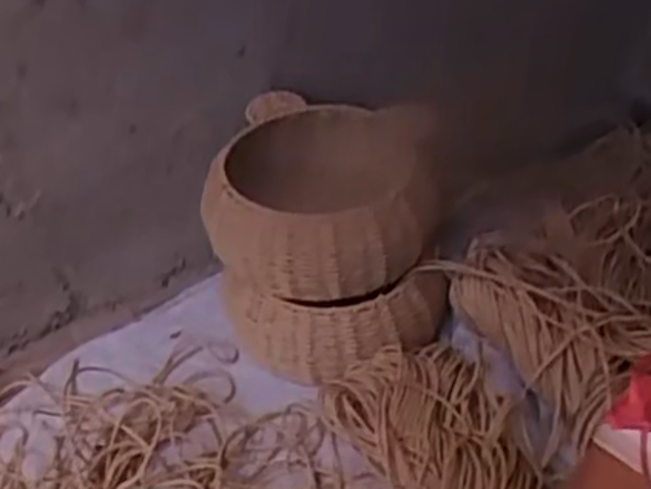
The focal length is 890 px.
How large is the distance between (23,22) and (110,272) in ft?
1.44

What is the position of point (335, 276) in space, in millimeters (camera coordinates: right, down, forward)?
(13, 44, 1196)

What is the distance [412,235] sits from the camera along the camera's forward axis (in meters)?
1.21

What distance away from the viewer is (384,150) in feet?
4.64

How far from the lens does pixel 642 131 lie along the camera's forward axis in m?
1.69

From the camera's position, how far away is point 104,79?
1.21 meters

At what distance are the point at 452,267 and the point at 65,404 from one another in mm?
575

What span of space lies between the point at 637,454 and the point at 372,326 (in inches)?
32.66

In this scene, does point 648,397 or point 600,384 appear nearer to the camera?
point 648,397

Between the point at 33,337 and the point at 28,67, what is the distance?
43.5cm

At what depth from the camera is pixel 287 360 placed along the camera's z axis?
4.039ft

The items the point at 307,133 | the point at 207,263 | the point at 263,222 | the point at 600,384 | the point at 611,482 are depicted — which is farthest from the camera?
the point at 207,263

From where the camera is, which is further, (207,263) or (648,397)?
(207,263)

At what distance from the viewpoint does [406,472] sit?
1023mm

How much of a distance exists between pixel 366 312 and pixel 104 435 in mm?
391

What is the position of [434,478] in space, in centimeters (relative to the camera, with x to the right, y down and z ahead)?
(12.3, 26.5, 100.5)

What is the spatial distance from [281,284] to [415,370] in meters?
0.21

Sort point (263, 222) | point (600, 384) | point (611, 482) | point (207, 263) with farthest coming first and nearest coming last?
1. point (207, 263)
2. point (263, 222)
3. point (600, 384)
4. point (611, 482)

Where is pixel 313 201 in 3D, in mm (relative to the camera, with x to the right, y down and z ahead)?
(-18, -65, 1359)

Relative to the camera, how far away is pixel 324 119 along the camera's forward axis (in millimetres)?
1355

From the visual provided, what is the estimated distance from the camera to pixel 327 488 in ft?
3.54

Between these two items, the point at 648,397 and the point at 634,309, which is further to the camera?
the point at 634,309

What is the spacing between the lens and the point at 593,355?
1063mm
